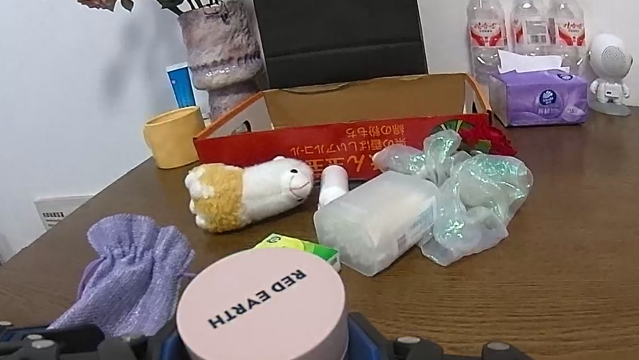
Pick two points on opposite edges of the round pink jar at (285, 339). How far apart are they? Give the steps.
Actual span: about 4.6 cm
Edges: (184, 343), (348, 337)
Span in pixels = sqrt((348 - 184)^2 + (343 - 337)^2) = 164 px
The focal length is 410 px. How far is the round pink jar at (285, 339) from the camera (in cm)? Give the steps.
Distance = focal length * actual span / span in pixels = 410 * 4.6 / 164 = 11.5 cm
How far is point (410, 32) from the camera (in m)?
0.53
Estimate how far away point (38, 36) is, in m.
0.93
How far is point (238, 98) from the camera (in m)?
0.71
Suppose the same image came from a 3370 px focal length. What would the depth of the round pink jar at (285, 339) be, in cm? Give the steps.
Distance = focal length * actual span / span in pixels = 3370 * 4.6 / 164 = 94.5 cm
